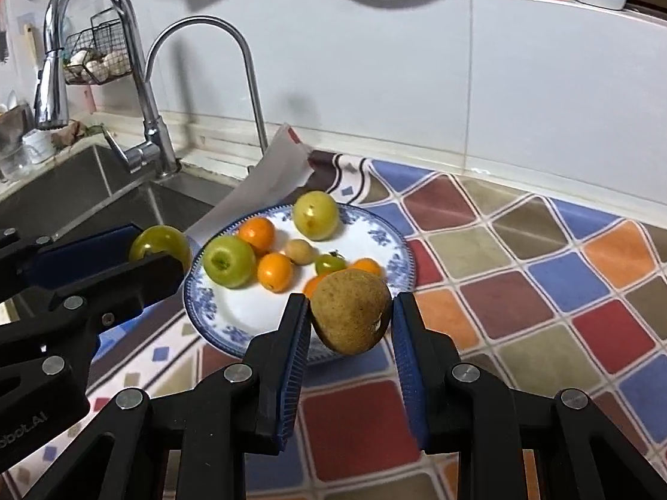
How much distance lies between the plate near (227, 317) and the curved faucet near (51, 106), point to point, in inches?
I get 12.1 in.

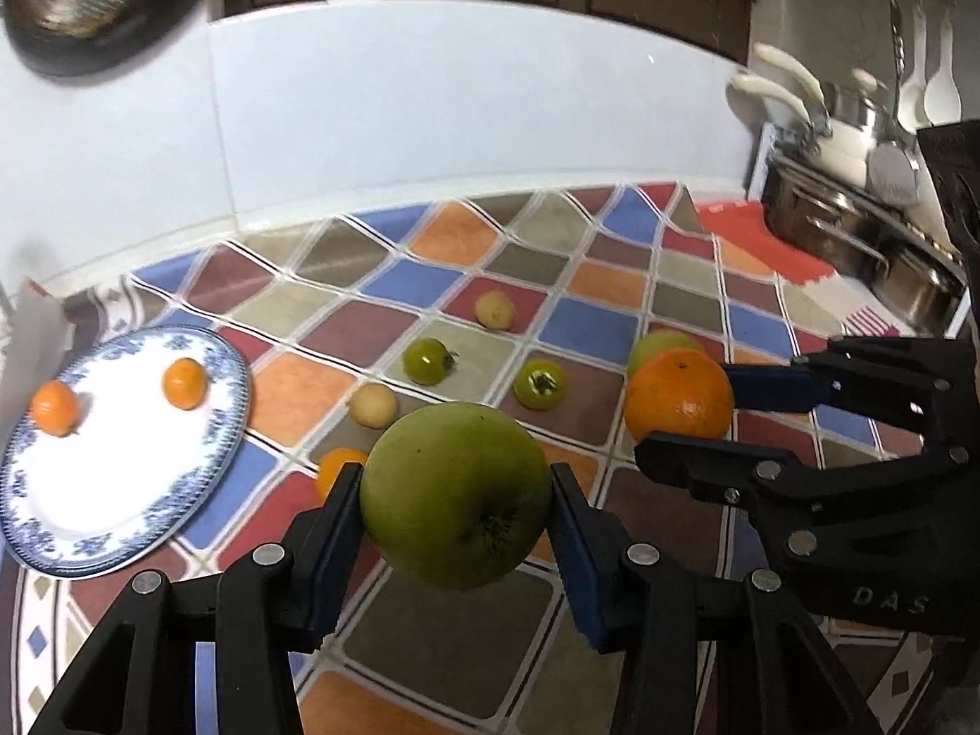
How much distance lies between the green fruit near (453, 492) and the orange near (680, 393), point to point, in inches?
I get 3.4 in.

